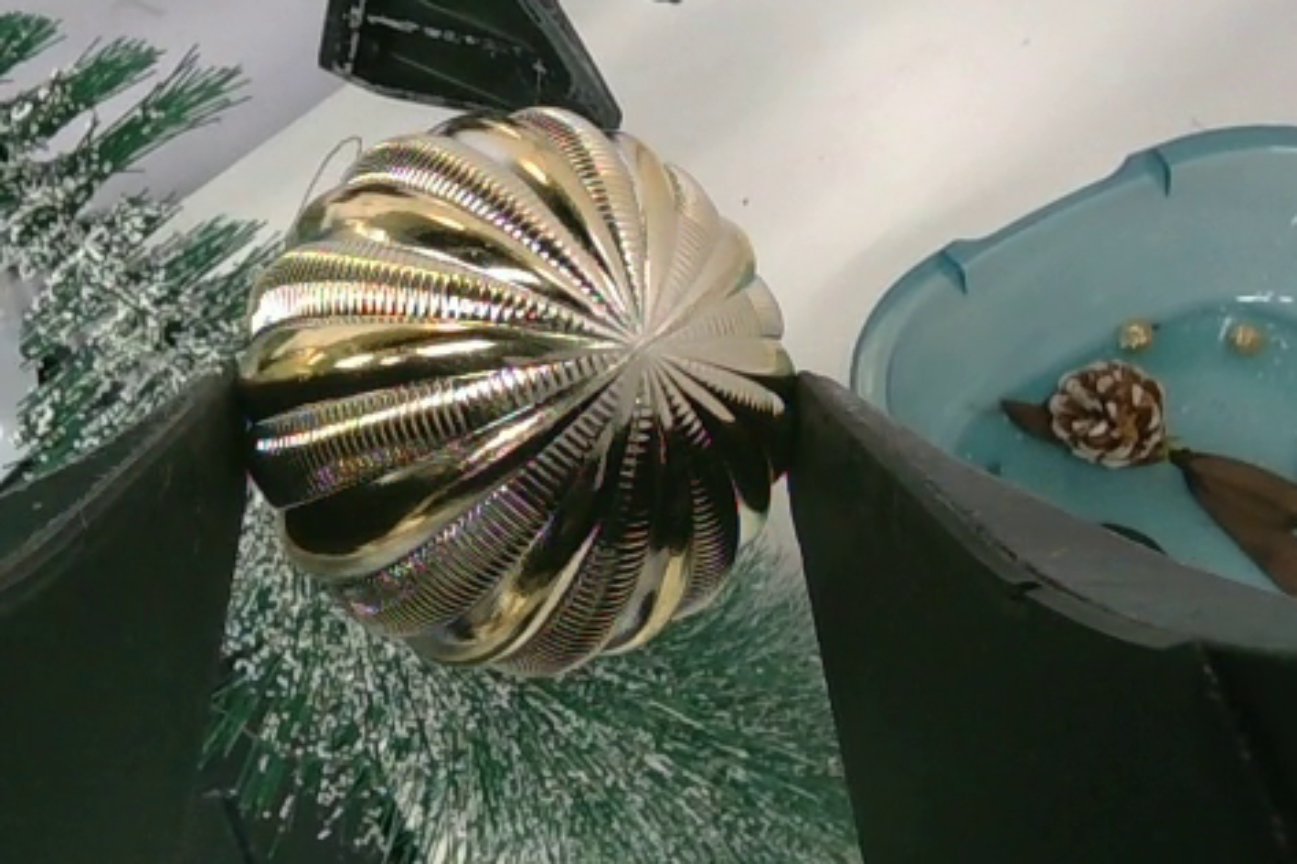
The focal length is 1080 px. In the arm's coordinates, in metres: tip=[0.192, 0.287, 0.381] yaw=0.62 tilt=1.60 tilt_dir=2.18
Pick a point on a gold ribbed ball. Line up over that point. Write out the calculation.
Gold ribbed ball: pixel (511, 388)
Going straight down, the gripper lands at: (519, 399)
Error right in the picture ≈ 0.006 m
Error up in the picture ≈ -0.014 m
Picture right, in the arm's axes = (cos(yaw), sin(yaw)) = (cos(0.62), sin(0.62)) = (0.814, 0.581)
Picture up, in the arm's axes = (-sin(yaw), cos(yaw)) = (-0.581, 0.814)
Move = error right * picture right + error up * picture up = 0.006 * (0.814, 0.581) + (-0.014) * (-0.581, 0.814) = (0.013, -0.008) m
Target = tip + move = (0.192, 0.287) + (0.013, -0.008) = (0.205, 0.279) m
Length of the move = sqrt(0.013^2 + (-0.008)^2) = 0.015 m
Lined up to begin with (within 0.02 m)? 0.015 < 0.02, so yes
